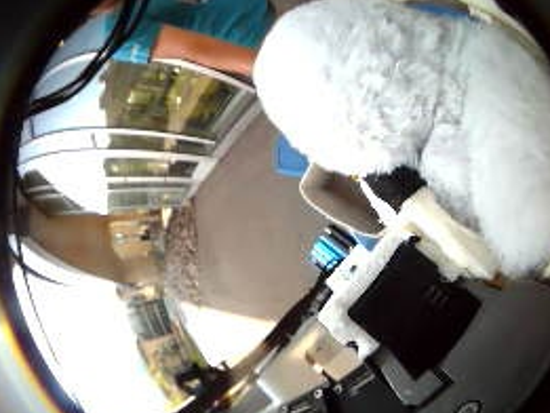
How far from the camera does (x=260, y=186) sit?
206.8cm

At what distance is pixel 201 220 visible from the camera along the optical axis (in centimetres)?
376.8

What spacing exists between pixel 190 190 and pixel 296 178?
3.331 meters

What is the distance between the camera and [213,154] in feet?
9.116

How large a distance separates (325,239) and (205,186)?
3.447 metres

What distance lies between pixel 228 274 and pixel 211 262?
79.6 centimetres

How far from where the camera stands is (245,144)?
2311mm

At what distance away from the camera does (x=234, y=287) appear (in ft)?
8.951

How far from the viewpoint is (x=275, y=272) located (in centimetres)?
193.1

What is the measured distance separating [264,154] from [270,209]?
69.6cm

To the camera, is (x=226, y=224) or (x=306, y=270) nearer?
(x=306, y=270)

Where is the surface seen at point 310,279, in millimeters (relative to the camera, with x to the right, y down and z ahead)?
(356, 755, 1548)

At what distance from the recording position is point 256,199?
7.011 feet

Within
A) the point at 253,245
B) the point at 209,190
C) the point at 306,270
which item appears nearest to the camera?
the point at 306,270

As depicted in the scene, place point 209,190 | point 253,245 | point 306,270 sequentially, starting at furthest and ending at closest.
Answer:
1. point 209,190
2. point 253,245
3. point 306,270

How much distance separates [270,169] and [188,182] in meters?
2.539

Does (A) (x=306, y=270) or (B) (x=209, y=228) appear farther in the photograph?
(B) (x=209, y=228)

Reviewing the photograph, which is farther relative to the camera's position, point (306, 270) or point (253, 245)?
point (253, 245)

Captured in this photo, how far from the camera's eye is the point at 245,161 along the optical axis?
2.313 m

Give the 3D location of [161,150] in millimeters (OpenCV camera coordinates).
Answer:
(-1955, -938, 2377)

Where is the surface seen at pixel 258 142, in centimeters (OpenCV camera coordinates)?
(-24.0, -85.9, 209.3)

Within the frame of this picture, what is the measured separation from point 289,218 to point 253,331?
228.0 centimetres

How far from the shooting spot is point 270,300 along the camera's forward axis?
202.3 centimetres
